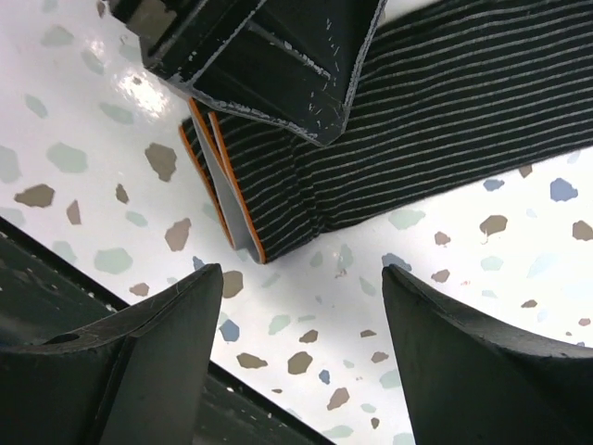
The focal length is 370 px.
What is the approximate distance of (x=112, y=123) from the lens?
178 millimetres

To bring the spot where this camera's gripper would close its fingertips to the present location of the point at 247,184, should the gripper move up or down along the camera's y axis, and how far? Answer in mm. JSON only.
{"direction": "up", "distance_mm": 38}

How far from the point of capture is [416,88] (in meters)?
0.177

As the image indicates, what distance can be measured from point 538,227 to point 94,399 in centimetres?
23.2

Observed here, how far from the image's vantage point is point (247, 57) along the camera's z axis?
103mm

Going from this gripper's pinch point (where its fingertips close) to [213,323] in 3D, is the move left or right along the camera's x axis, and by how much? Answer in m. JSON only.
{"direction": "left", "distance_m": 0.032}

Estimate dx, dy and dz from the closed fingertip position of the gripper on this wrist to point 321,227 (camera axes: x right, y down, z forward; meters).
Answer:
(0.011, -0.018, 0.050)

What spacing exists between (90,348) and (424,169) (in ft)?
0.558

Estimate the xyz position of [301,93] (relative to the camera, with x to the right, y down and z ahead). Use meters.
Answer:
(-0.001, -0.046, 0.123)

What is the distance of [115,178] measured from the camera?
0.187 meters

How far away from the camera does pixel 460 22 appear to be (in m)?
0.168

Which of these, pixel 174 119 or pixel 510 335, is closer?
pixel 510 335

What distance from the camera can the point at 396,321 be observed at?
12.7cm

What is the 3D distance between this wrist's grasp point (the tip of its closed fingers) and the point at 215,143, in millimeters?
66

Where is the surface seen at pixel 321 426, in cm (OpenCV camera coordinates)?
(1.2, 13.9, 25.3)

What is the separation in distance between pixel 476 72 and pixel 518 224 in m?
0.091

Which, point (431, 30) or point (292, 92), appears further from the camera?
point (431, 30)

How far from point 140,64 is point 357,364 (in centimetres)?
21.1

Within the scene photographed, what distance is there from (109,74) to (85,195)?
6.2 centimetres

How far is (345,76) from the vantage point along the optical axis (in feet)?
0.412

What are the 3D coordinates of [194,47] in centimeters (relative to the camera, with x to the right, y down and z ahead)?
(-2.5, -4.2, 8.3)

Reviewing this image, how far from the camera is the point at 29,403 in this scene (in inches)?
1.98

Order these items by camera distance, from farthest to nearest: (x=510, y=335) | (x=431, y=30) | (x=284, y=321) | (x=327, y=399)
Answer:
(x=327, y=399) > (x=284, y=321) > (x=431, y=30) > (x=510, y=335)

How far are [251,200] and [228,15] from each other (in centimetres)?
9.9

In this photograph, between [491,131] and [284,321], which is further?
[284,321]

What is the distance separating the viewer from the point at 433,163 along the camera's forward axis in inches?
7.46

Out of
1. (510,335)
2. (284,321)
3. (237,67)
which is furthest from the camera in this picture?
(284,321)
